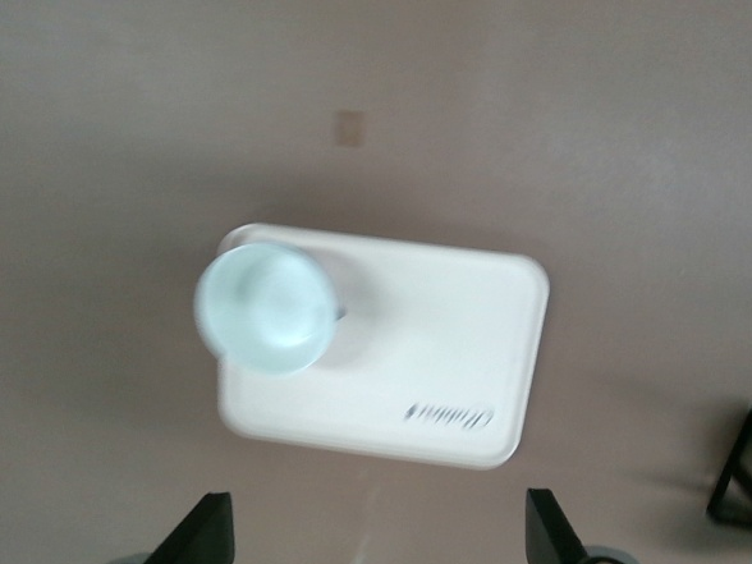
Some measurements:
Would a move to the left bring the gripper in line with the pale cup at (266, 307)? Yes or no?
Yes
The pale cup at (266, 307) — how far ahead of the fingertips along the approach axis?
30.9 centimetres
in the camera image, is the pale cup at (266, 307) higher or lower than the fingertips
Higher
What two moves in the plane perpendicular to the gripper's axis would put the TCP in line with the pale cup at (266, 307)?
12.9 centimetres to the left; 4.0 centimetres up
